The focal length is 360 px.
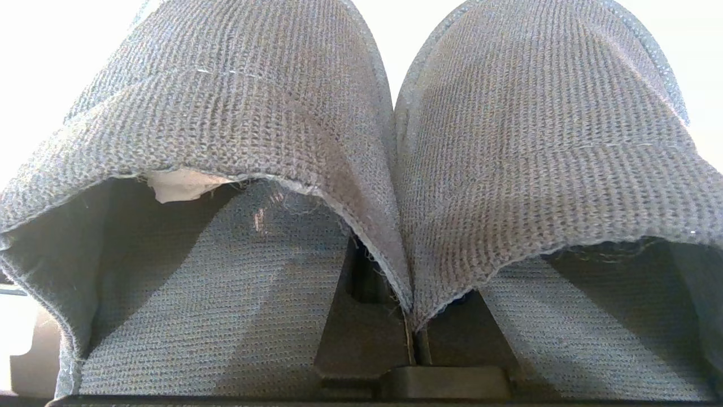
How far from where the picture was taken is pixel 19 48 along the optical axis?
465mm

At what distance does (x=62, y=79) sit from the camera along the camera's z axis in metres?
0.481

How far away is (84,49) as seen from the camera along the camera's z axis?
46.7cm

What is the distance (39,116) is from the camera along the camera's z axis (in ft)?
1.618
